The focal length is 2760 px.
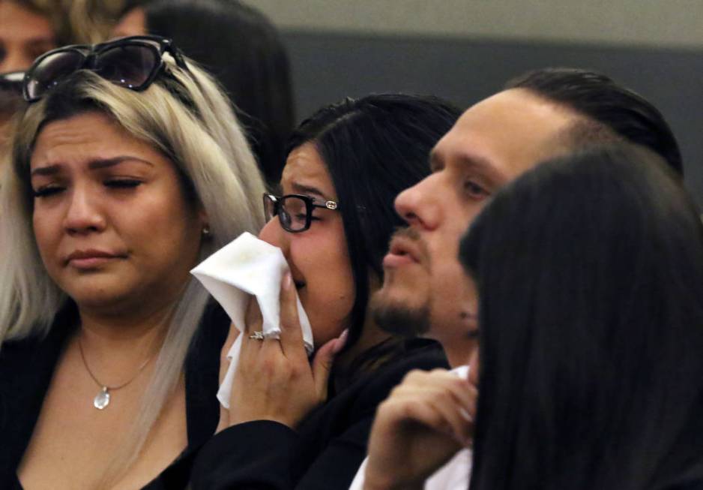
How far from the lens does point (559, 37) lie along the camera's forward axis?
973cm

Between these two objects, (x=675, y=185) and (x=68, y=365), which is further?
(x=68, y=365)

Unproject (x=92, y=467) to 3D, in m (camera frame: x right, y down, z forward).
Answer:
(-0.58, 0.50, 6.14)

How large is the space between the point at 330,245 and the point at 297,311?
20cm

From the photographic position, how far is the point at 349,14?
33.1 feet

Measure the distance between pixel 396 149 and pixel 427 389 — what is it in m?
1.77

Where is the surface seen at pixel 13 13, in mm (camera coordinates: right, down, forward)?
(-1043, -714, 8500)

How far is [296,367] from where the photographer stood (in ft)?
18.2

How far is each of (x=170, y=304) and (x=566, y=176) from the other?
123 inches

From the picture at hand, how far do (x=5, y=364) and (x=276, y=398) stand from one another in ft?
4.14

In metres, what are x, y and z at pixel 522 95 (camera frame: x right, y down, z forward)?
(0.29, -0.25, 4.70)

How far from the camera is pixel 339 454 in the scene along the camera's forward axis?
4.93 metres

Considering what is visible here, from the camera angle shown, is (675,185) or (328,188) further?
(328,188)

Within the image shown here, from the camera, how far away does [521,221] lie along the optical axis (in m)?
3.41

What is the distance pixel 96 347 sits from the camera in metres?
6.58

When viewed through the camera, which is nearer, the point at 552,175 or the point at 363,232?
the point at 552,175

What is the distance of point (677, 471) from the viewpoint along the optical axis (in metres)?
3.34

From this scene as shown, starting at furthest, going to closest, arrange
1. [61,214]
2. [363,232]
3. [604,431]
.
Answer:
[61,214]
[363,232]
[604,431]

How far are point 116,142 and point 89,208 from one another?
183 mm

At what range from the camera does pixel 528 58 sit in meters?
9.75

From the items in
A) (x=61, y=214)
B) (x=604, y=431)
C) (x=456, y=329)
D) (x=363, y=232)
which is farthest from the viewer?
(x=61, y=214)

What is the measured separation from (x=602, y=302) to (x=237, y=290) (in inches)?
91.2

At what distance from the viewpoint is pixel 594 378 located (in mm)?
3287
